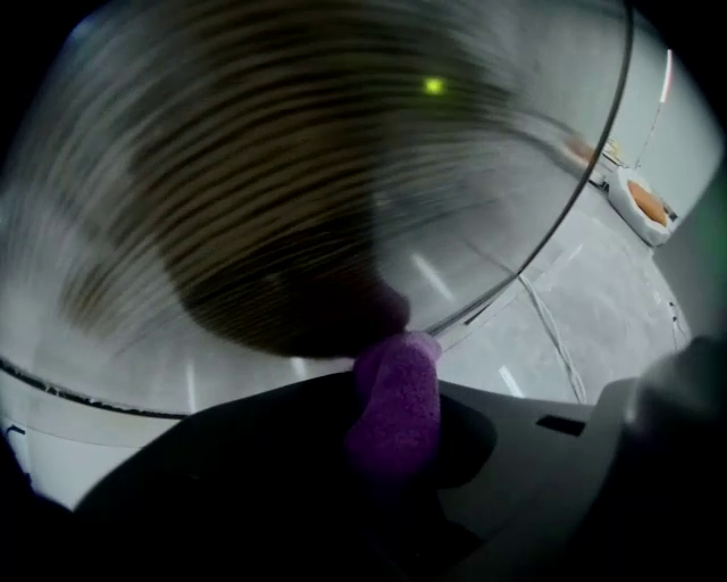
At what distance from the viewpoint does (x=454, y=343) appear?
365 mm

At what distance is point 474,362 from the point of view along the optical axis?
34.9 centimetres

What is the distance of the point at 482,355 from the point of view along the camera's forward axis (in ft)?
1.160

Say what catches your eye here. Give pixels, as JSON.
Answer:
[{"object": "purple cloth", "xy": [395, 397]}, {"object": "blurred wood-grain cabinet door", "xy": [283, 194]}]
